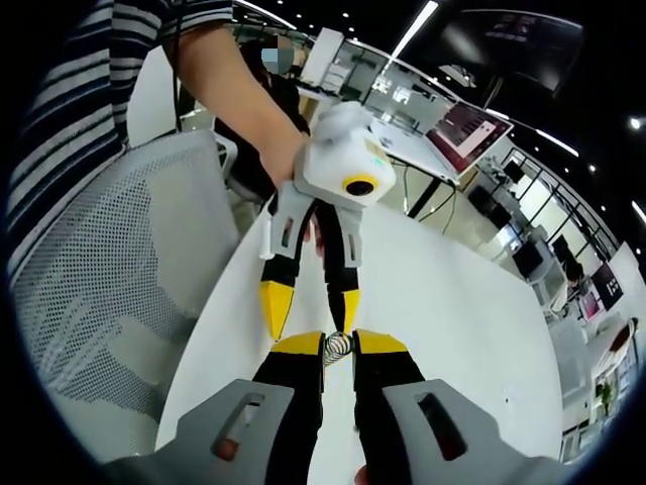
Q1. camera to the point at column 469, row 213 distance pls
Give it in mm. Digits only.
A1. 3786

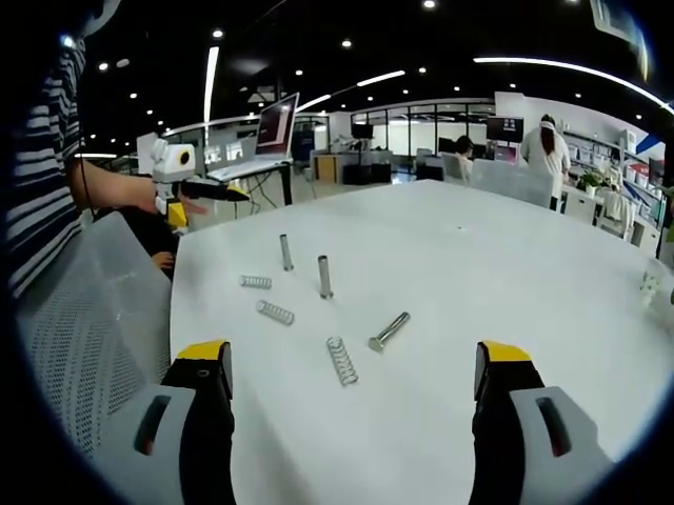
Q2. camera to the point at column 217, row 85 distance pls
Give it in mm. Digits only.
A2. 3185

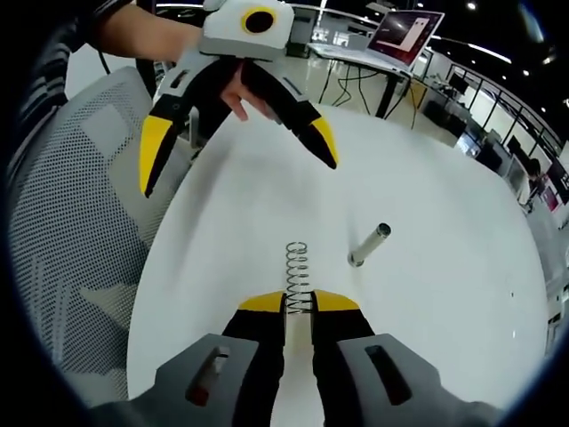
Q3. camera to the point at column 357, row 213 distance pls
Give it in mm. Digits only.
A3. 211

